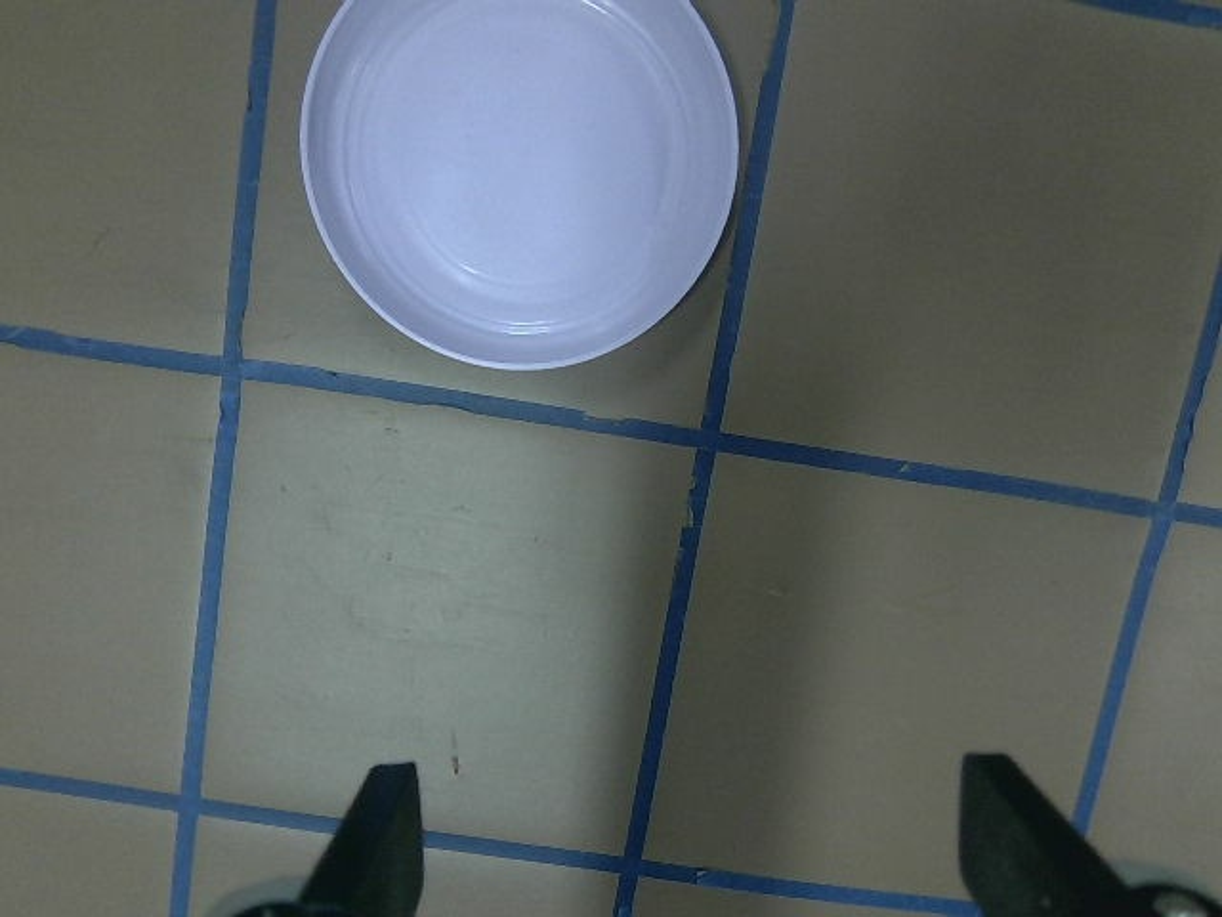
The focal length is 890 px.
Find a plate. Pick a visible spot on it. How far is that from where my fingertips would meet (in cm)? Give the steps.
Where the fingertips would meet: pixel (684, 779), depth ≈ 16.0 cm
Plate: pixel (520, 163), depth ≈ 43.0 cm
Forward = object depth - fingertip depth = 43.0 - 16.0 = 27.0 cm
Right of the fingertips ≈ -5.9 cm
Down from the fingertips ≈ -20.3 cm
Distance = √(forward² + right² + down²) = √(27.0² + (-5.9)² + (-20.3)²) = 34.3 cm
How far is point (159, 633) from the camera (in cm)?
46.9
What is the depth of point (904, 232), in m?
0.441
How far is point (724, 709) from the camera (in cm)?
47.9
